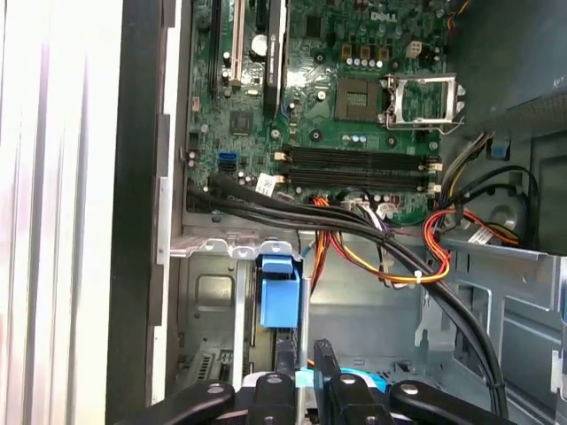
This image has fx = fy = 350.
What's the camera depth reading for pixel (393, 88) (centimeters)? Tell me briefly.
Approximately 33.8 centimeters.
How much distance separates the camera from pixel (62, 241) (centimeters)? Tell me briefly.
Approximately 33.5 centimeters.
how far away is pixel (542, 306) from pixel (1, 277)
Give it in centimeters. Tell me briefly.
Roughly 44.7 centimeters in a straight line.
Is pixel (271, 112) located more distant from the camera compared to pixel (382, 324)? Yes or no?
no
